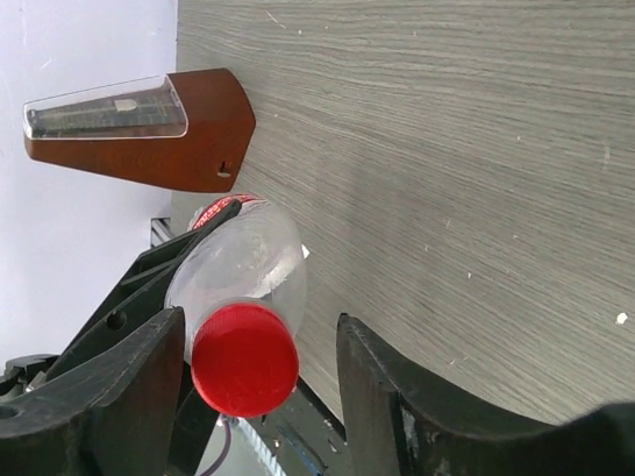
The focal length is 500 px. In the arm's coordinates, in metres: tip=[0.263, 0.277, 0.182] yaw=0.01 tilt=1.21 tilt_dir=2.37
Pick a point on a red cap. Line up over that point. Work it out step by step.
Red cap: pixel (242, 356)
Going straight down, the gripper lands at: (583, 277)
Gap right in the image ~ 0.006 m (as if seen from straight overhead; perspective puts the point's pixel left of the landing spot)
Gap up in the image ~ -0.008 m
Image right, in the arm's axes = (cos(yaw), sin(yaw)) = (cos(0.01), sin(0.01)) = (1.000, 0.010)
Image up, in the arm's axes = (-sin(yaw), cos(yaw)) = (-0.010, 1.000)
Move = gap right * image right + gap up * image up = 0.006 * (1.000, 0.010) + (-0.008) * (-0.010, 1.000) = (0.006, -0.008) m
Goal = tip + move = (0.263, 0.277) + (0.006, -0.008) = (0.269, 0.269) m
Distance to move = sqrt(0.006**2 + (-0.008)**2) = 0.010 m
Lined up before moving (within 0.02 m)? 0.010 < 0.02, so yes
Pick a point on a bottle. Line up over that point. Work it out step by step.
Bottle: pixel (238, 281)
Going straight down, the gripper lands at: (583, 277)
Gap right in the image ~ -0.043 m
Gap up in the image ~ 0.003 m
Image right, in the arm's axes = (cos(yaw), sin(yaw)) = (cos(0.01), sin(0.01)) = (1.000, 0.010)
Image up, in the arm's axes = (-sin(yaw), cos(yaw)) = (-0.010, 1.000)
Move = gap right * image right + gap up * image up = -0.043 * (1.000, 0.010) + 0.003 * (-0.010, 1.000) = (-0.043, 0.003) m
Goal = tip + move = (0.263, 0.277) + (-0.043, 0.003) = (0.220, 0.280) m
Distance to move = sqrt((-0.043)**2 + 0.003**2) = 0.043 m
Lined up before moving (within 0.02 m)? 0.043 >= 0.02, so no
